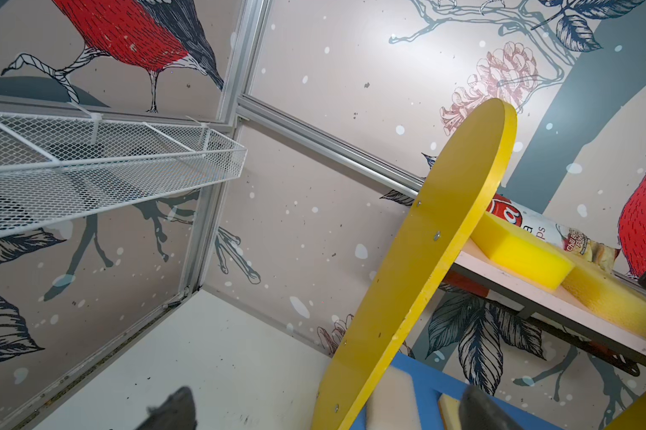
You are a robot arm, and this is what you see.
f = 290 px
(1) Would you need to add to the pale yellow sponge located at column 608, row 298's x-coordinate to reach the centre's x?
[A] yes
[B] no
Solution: [B] no
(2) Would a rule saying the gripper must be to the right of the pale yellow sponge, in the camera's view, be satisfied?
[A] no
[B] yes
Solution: [A] no
